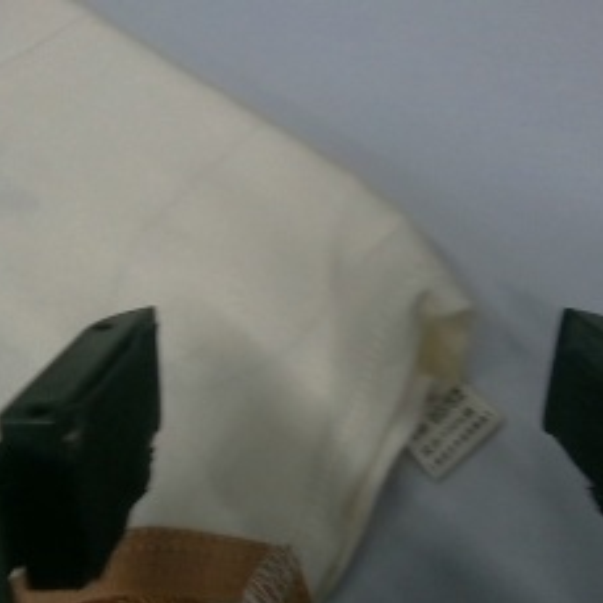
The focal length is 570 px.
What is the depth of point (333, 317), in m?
0.13
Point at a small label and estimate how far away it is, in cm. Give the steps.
Position in the image: (462, 419)
Endpoints: (416, 457), (478, 396)
Size in pixels = √((478 - 416)² + (457 - 396)²) = 87 px
True size ≈ 1.8 cm
Depth = focal length · true size / size in pixels = 570 · 1.8 / 87 = 11.8 cm
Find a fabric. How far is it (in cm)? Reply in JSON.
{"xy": [9, 188], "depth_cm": 15.3}
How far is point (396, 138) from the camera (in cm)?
14.5
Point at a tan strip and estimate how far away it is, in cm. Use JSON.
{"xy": [175, 585], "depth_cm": 9.7}
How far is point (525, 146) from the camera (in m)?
0.14
